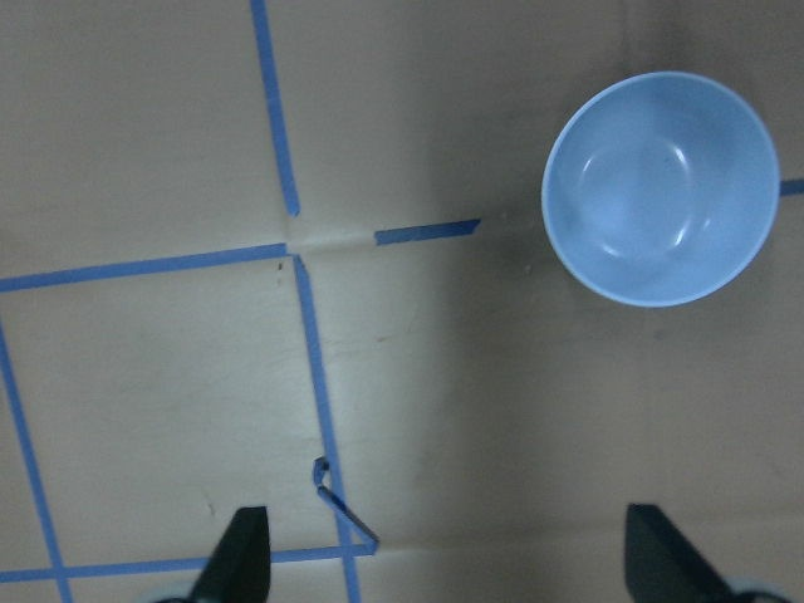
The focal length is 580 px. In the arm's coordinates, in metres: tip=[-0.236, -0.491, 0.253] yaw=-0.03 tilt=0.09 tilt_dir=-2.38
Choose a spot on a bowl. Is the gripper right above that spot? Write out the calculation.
Bowl: at (660, 185)
Going straight down, the gripper lands at: (446, 321)
Error right in the picture ≈ 0.142 m
Error up in the picture ≈ 0.093 m
Picture right, in the arm's axes = (cos(yaw), sin(yaw)) = (cos(-0.03), sin(-0.03)) = (1.000, -0.030)
Picture up, in the arm's axes = (-sin(yaw), cos(yaw)) = (0.030, 1.000)
Move = error right * picture right + error up * picture up = 0.142 * (1.000, -0.030) + 0.093 * (0.030, 1.000) = (0.145, 0.089) m
Goal = tip + move = (-0.236, -0.491) + (0.145, 0.089) = (-0.091, -0.402) m
Distance to move = sqrt(0.145^2 + 0.089^2) = 0.170 m
Lined up (within 0.02 m)? 0.170 >= 0.02, so no
